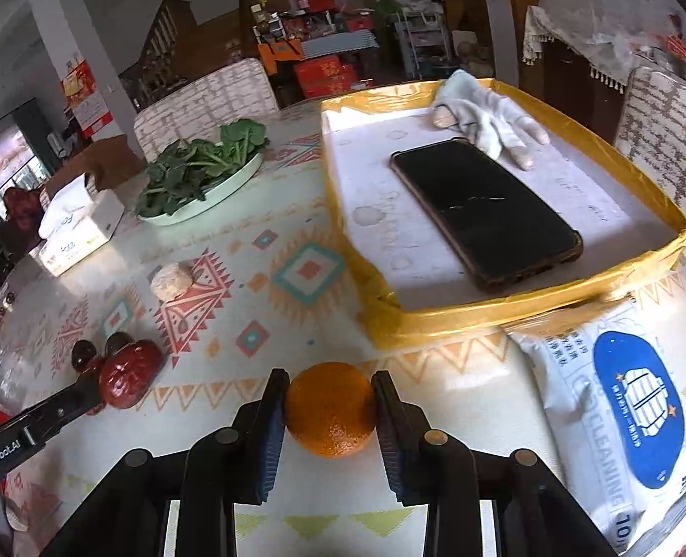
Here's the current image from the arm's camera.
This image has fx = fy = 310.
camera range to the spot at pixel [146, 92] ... 242.1 cm
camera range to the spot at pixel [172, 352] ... 17.4 cm
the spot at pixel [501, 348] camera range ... 12.9 cm
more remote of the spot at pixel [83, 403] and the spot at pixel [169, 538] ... the spot at pixel [83, 403]
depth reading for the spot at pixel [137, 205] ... 29.8 cm
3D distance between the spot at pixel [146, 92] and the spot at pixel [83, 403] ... 374.1 cm
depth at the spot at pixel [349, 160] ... 27.9 cm
